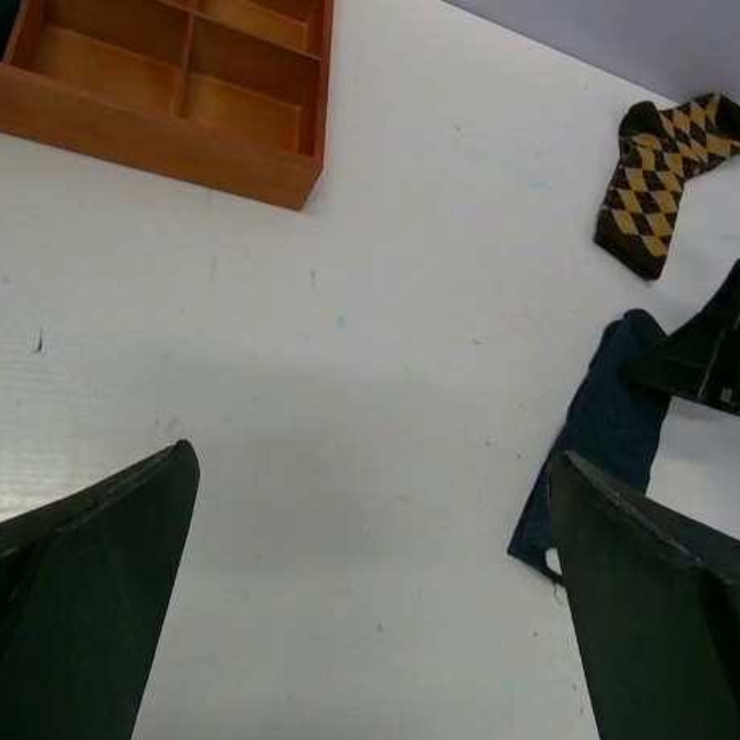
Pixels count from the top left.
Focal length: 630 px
As seen from the camera, a string stretched from the gripper to the sock at 614,417 would run in which direction, left or right? Right.
To push the sock at 614,417 toward the gripper, which side of it should your hand go on, left or right, as seen from the camera? Right.
If the camera were level and pointing due south, would the wooden tray at 204,92 be toward the west or east? East.
